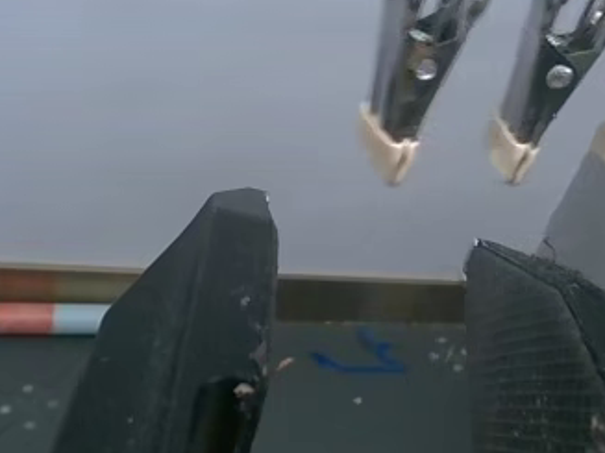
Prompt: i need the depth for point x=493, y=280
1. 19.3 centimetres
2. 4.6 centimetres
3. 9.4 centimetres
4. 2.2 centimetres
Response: 3.

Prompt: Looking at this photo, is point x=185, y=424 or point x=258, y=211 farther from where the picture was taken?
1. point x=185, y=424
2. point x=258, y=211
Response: 2.

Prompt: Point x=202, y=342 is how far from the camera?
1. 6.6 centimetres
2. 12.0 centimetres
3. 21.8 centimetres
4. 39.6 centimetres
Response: 1.

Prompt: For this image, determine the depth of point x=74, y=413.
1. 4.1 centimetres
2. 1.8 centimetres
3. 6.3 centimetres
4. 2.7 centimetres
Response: 3.

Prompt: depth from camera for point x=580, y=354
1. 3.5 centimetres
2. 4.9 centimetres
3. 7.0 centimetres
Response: 3.

